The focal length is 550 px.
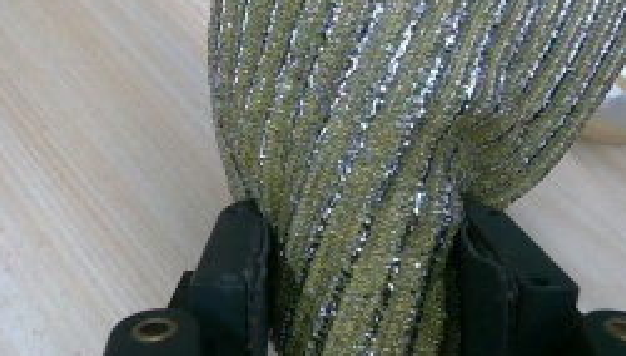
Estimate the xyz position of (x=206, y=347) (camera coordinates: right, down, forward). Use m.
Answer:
(-0.015, 0.023, 0.073)

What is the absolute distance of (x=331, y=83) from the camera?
0.281ft

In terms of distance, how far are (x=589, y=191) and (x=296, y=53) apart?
0.457 ft

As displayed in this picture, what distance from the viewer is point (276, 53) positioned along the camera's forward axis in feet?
0.300

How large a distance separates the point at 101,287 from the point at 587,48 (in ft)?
0.474

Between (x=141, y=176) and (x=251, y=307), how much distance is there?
0.116 m

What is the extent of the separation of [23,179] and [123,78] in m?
0.047

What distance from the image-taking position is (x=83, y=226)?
17.2 centimetres

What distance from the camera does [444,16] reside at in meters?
0.082

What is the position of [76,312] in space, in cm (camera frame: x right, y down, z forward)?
(-7.2, 4.1, 16.3)

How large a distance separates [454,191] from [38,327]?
13.5 cm

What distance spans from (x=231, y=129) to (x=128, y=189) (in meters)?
0.089

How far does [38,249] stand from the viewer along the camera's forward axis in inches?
6.64

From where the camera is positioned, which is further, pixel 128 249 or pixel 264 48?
pixel 128 249

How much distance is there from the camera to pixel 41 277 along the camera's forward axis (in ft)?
0.544

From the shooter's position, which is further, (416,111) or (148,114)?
(148,114)

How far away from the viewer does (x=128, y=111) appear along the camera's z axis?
187 millimetres

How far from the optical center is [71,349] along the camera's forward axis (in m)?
0.159

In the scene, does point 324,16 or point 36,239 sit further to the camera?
point 36,239

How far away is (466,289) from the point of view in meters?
0.084

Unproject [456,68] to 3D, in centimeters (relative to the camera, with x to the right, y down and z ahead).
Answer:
(2.1, -1.6, 8.2)
